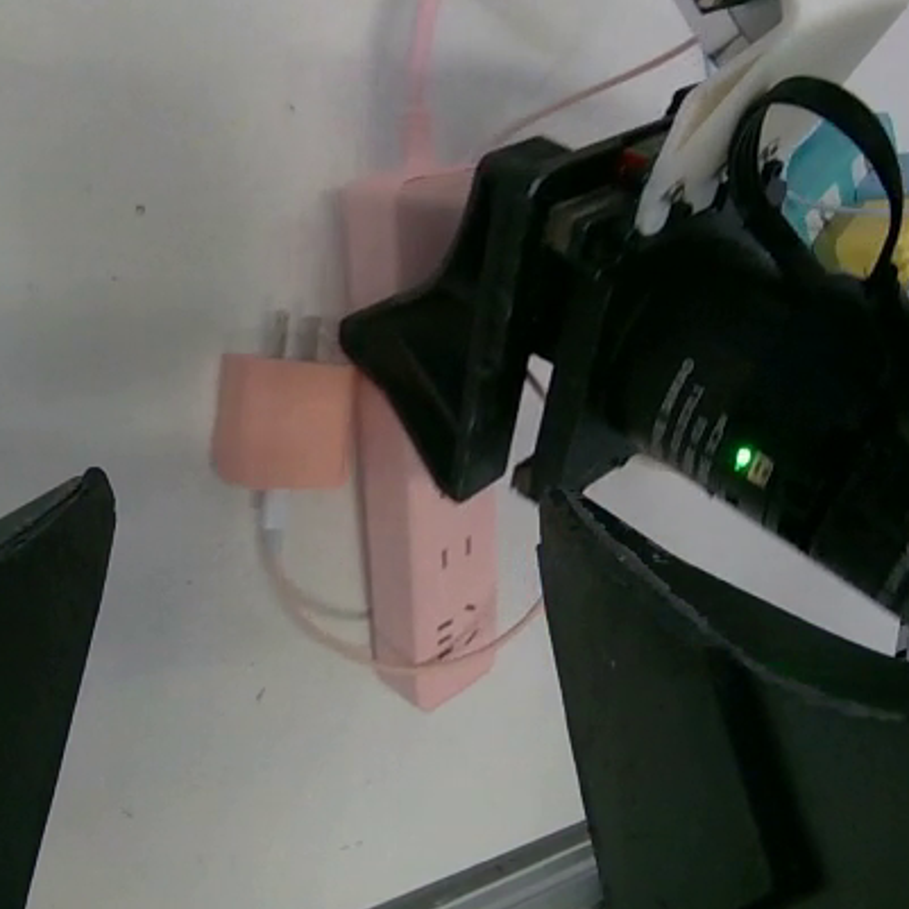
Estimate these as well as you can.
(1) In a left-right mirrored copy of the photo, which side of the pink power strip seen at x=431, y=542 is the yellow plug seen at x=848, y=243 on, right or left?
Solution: Left.
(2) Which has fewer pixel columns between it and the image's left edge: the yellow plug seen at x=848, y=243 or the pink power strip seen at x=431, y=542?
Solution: The pink power strip.
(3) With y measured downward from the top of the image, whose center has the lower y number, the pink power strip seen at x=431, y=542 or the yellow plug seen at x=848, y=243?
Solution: The yellow plug.
